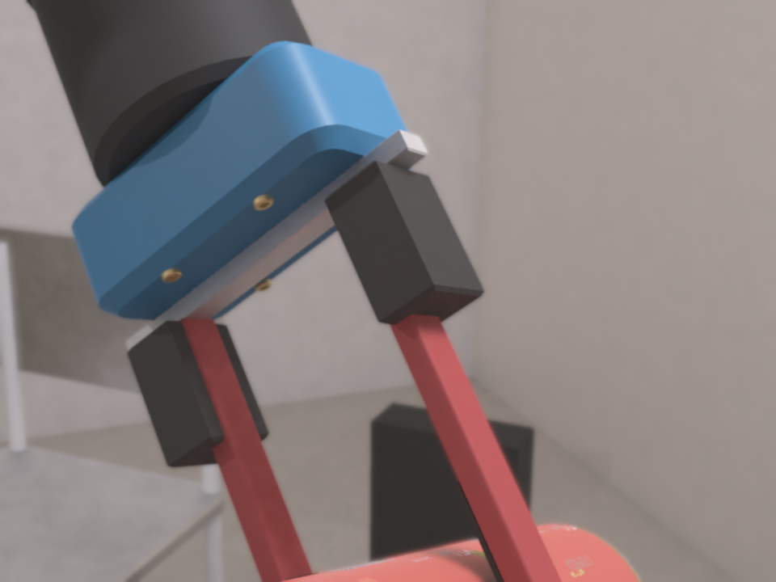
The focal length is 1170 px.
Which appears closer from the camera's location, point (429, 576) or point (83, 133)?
point (429, 576)

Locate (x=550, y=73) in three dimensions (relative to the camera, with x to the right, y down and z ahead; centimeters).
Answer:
(41.7, -55.6, 299.4)

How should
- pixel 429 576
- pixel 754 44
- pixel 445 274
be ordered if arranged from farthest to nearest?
1. pixel 754 44
2. pixel 445 274
3. pixel 429 576

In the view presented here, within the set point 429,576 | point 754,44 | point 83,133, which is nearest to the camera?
point 429,576

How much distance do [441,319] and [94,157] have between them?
9.9 centimetres

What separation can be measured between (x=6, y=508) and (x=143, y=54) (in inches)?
64.03

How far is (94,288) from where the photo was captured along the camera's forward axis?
1.000ft

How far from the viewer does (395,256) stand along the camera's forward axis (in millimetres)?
265

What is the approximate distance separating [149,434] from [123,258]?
295.7 centimetres

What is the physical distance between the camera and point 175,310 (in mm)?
312

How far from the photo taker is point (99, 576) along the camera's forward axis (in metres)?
1.590

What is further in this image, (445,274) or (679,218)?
(679,218)

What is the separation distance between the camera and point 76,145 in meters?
2.976

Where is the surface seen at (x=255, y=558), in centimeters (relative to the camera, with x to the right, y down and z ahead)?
(-3.3, 6.6, 28.9)

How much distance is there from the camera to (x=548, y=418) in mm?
3187

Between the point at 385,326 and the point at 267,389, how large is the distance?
39.4 centimetres

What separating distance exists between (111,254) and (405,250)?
0.083 meters

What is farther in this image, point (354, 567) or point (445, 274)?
point (445, 274)

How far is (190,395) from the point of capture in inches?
11.73

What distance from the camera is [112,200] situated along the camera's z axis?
30.1 centimetres

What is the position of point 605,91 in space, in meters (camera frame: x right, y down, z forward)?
(0.514, -0.472, 2.768)

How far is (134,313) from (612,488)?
8.846 feet

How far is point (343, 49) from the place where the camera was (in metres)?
3.173
